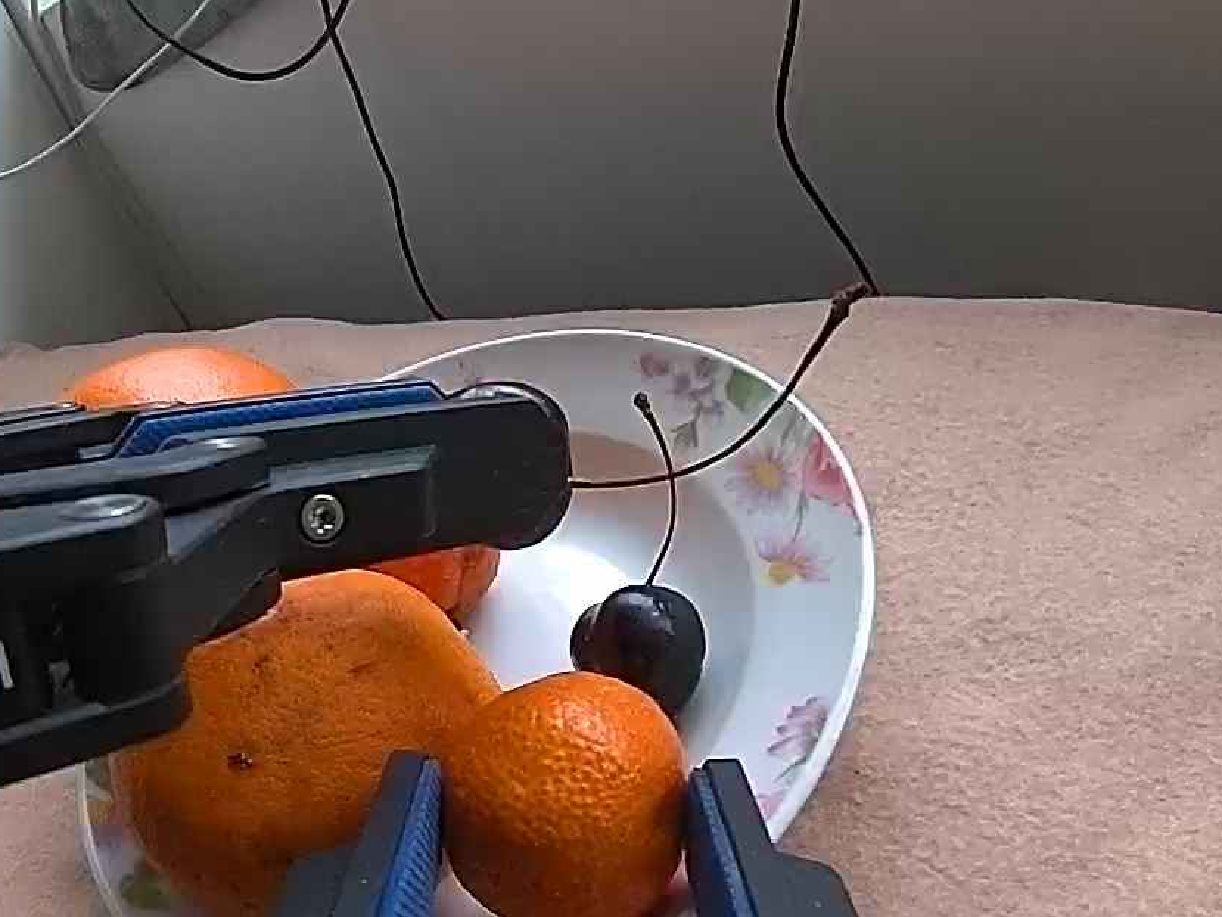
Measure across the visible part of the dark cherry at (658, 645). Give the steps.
Real span ≈ 2.4 cm
Edges: (590, 609), (702, 668)
Span in the image = sqrt((702 - 590)^2 + (668 - 609)^2) = 127 px
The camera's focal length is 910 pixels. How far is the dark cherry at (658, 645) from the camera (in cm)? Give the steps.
Distance = focal length * real span / span in the image = 910 * 2.4 / 127 = 17.2 cm
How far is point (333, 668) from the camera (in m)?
0.139
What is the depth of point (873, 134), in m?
0.340
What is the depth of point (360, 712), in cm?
13.6
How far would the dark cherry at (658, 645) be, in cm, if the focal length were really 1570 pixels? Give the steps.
Distance = focal length * real span / span in the image = 1570 * 2.4 / 127 = 29.7 cm
